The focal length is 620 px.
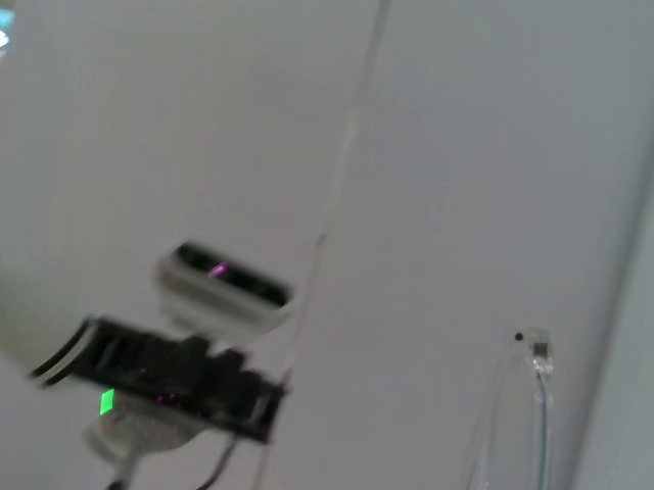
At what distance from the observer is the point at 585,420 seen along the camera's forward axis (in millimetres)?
780

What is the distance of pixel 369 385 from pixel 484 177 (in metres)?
0.29

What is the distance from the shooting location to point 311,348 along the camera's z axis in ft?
2.47

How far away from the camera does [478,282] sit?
0.77 metres

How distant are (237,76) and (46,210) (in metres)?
0.26

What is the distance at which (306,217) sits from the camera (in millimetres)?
736

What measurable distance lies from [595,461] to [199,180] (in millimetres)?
576

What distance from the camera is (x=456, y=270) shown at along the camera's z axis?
761mm

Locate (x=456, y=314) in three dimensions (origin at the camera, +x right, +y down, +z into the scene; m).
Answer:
(0.151, 0.085, 0.767)

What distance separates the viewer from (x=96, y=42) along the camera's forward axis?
2.310ft

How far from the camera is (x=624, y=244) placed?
75.9cm

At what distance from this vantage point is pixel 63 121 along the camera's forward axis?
70.1 cm

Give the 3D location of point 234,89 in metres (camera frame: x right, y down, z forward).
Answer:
(-0.115, -0.182, 0.717)

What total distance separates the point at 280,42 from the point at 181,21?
11.4 centimetres

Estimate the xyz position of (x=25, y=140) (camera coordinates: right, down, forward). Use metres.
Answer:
(-0.344, -0.118, 0.697)

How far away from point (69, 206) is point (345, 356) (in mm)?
365

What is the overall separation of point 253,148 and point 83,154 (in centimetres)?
19.1

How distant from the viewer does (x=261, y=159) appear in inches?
28.57
